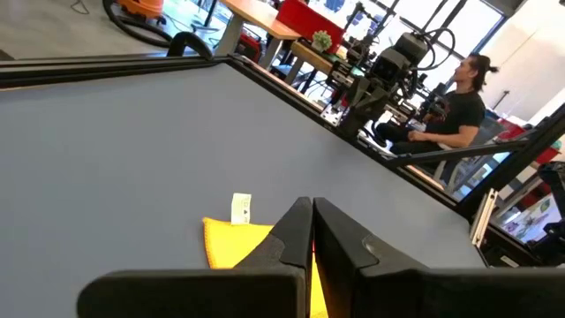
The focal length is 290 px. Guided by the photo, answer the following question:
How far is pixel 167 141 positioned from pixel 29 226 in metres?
0.169

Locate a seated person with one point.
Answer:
(450,111)

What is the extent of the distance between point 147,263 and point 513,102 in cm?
337.0

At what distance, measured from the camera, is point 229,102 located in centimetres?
53.6

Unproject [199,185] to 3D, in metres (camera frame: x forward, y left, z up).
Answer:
(0.312, 0.093, -0.027)

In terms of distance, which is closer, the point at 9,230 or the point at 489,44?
the point at 9,230

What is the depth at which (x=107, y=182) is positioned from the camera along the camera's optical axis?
0.253 meters

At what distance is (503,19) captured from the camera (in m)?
2.592

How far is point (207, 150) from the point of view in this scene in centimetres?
37.4

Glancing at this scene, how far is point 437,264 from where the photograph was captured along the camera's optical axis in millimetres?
433

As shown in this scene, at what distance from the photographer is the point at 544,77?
2.523 m

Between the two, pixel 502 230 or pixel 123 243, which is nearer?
pixel 123 243

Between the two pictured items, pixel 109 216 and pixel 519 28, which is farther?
pixel 519 28

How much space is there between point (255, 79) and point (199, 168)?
0.442 m

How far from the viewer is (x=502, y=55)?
263.6cm

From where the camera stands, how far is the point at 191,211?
0.276 meters

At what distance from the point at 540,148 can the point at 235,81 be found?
62.8 cm

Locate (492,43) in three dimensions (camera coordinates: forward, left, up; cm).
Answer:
(265.9, -194.9, 110.2)
